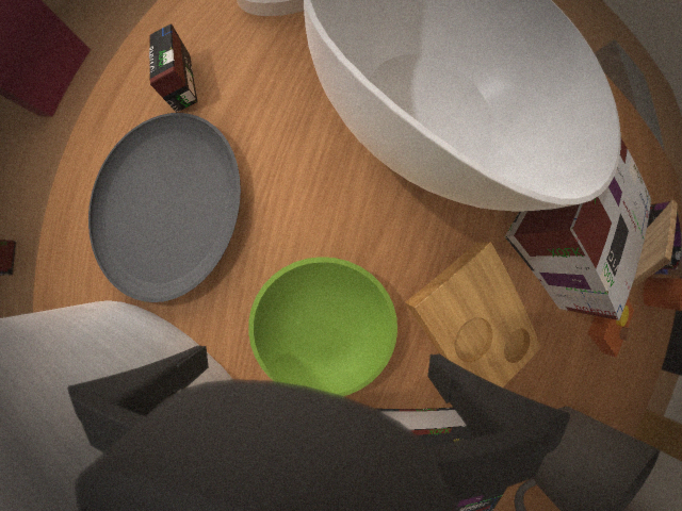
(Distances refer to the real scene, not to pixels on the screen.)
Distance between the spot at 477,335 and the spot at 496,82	207 millimetres
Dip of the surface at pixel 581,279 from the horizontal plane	90°
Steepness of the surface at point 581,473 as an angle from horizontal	88°
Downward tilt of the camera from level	85°
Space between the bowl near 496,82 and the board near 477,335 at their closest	31 millimetres
